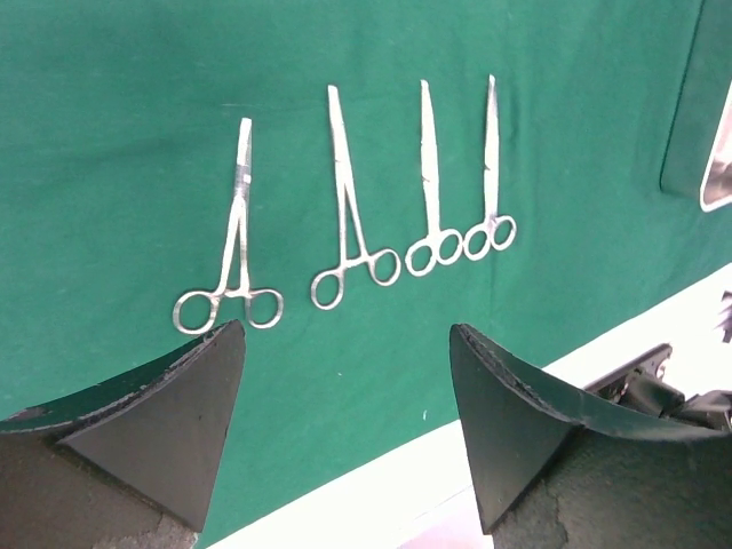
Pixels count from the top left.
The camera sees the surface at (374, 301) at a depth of 0.33 m.
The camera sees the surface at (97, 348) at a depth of 0.24 m.
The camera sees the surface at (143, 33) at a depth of 0.20 m.
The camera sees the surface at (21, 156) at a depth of 0.19 m.
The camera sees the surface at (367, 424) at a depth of 0.38 m.
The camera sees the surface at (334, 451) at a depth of 0.37 m.
